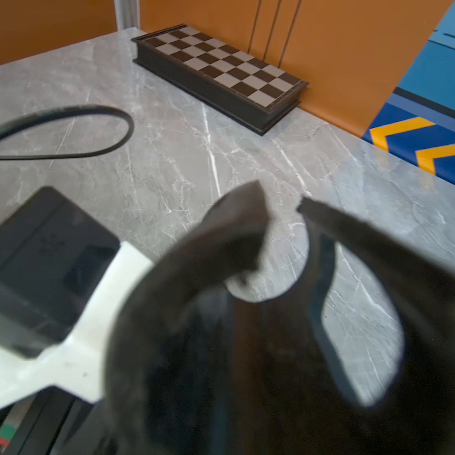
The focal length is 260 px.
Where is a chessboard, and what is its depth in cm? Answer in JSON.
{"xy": [250, 89], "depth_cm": 43.7}
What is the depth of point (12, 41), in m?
0.489
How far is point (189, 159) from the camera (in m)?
0.371
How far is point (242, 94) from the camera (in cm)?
42.2
